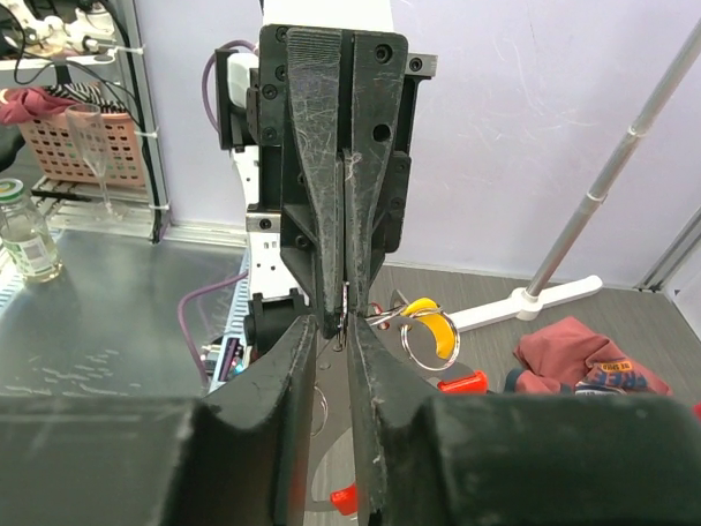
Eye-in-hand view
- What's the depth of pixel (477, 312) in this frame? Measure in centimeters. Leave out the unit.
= 78.3
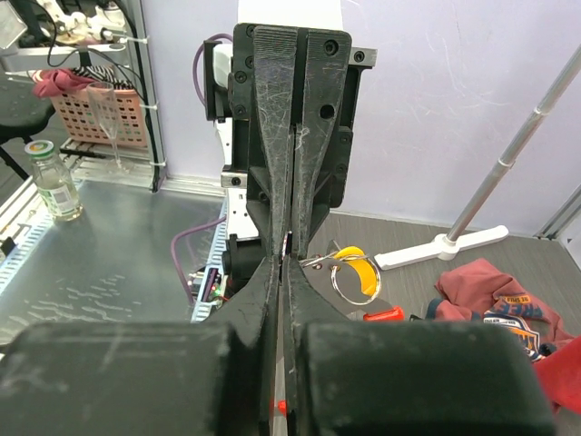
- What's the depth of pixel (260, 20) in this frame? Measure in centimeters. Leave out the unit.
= 18.4
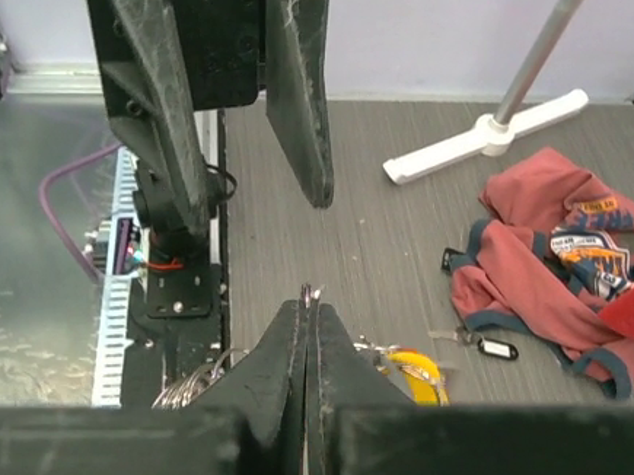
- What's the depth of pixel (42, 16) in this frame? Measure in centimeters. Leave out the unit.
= 73.9
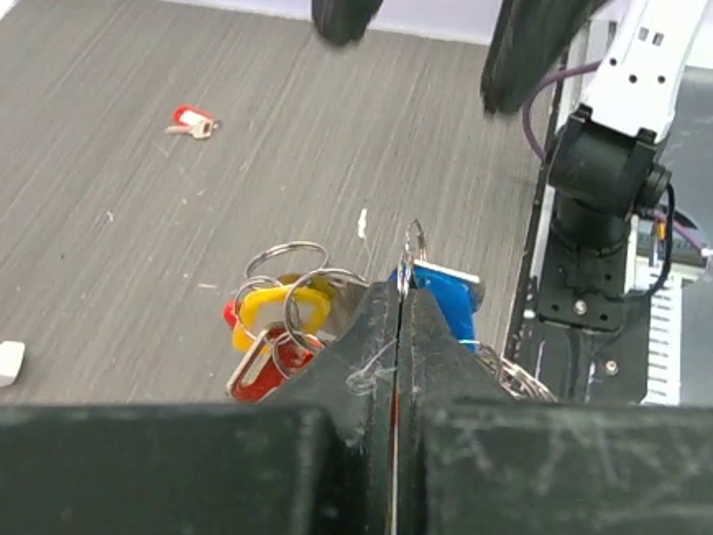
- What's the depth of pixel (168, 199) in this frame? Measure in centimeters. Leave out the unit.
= 64.4
